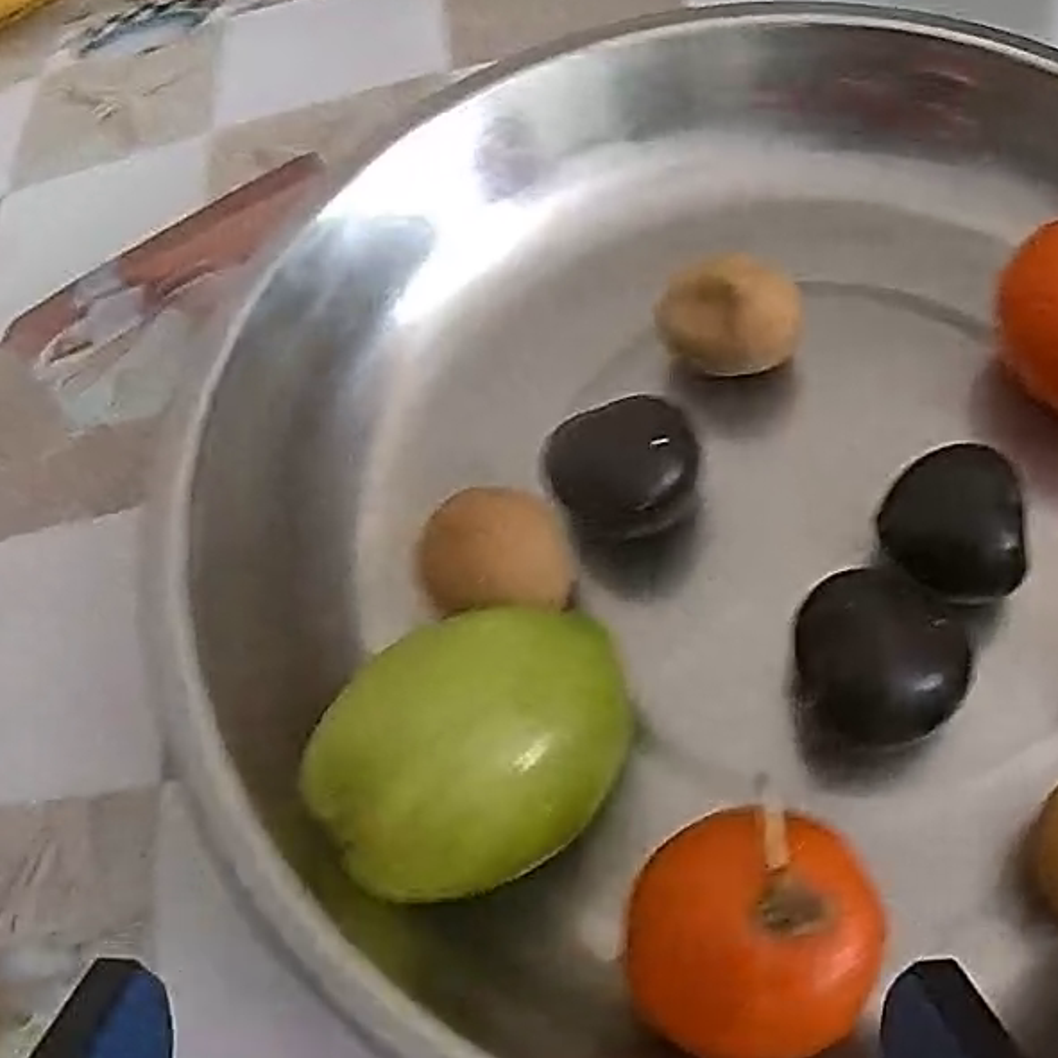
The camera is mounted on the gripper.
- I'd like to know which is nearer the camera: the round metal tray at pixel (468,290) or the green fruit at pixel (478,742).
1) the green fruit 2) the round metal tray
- 1
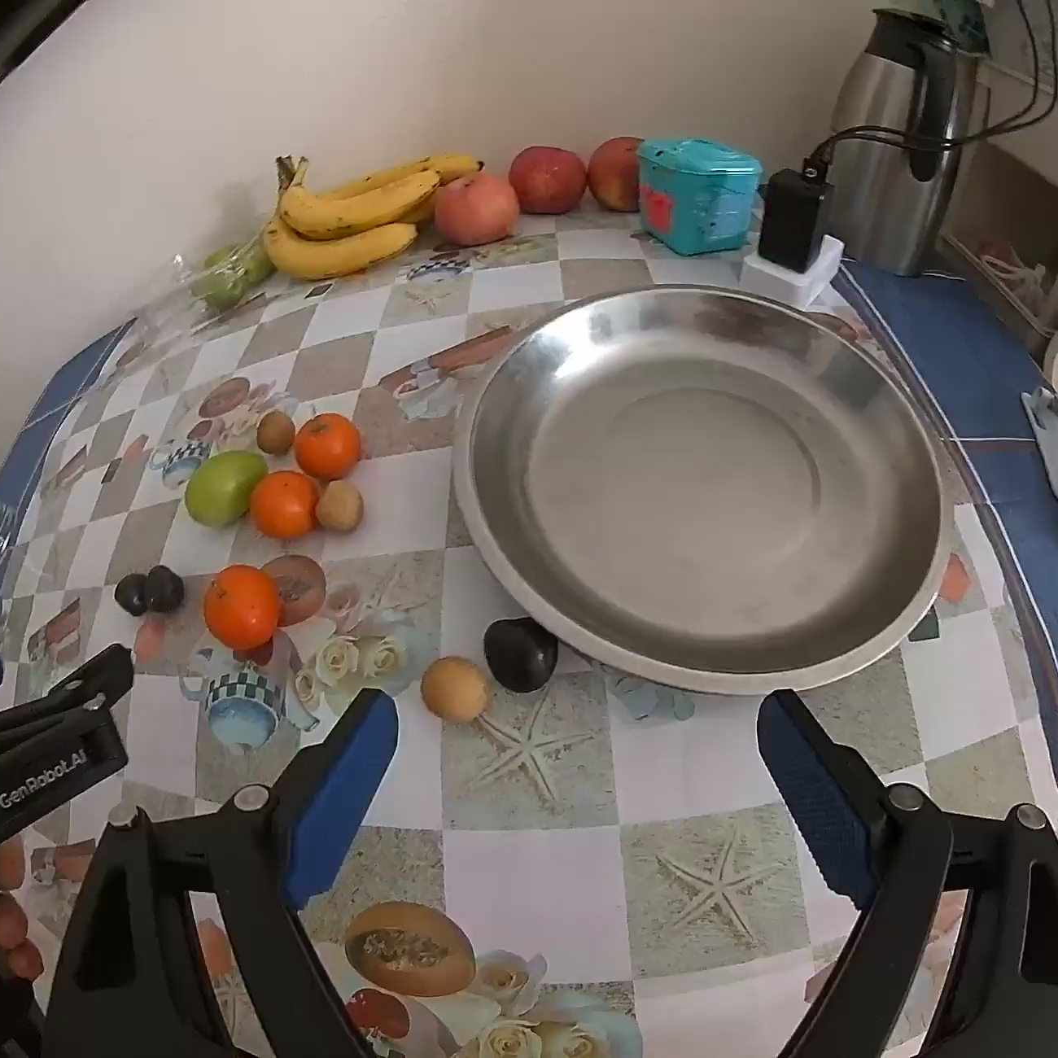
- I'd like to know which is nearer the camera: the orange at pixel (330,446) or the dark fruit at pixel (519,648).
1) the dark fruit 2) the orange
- 1
